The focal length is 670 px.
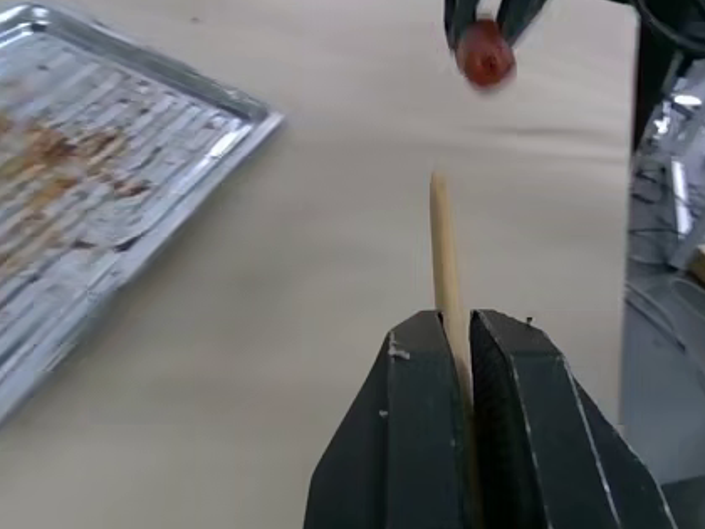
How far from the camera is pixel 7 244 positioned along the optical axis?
227 millimetres

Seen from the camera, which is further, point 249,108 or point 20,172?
point 249,108

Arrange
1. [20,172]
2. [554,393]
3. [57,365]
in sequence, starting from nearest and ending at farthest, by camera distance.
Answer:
1. [554,393]
2. [57,365]
3. [20,172]

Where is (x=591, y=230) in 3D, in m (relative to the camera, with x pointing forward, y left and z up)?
(0.330, -0.121, 0.017)

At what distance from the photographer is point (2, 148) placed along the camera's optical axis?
0.26m

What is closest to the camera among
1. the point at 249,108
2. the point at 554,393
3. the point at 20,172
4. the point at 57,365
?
the point at 554,393

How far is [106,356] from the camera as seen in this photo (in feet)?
0.67

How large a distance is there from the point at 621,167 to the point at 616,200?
48 millimetres

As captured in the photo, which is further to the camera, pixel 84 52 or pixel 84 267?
pixel 84 52

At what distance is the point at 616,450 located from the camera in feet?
0.21

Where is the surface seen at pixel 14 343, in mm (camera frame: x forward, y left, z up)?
(196, 97, -23)

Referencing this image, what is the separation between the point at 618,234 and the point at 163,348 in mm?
236

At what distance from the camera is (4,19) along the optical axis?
0.33 meters

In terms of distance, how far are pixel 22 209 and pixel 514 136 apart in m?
0.27

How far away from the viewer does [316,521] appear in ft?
0.20

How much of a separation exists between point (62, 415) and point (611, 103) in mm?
432

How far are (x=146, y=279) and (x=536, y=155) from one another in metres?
0.24

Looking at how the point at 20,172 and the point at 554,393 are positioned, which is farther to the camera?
the point at 20,172

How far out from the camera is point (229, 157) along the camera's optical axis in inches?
11.47

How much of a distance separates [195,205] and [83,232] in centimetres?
4.2

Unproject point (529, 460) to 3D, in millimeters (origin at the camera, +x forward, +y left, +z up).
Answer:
(61, -17, -19)

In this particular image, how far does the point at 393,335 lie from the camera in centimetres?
8.5

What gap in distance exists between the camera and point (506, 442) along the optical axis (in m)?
0.07
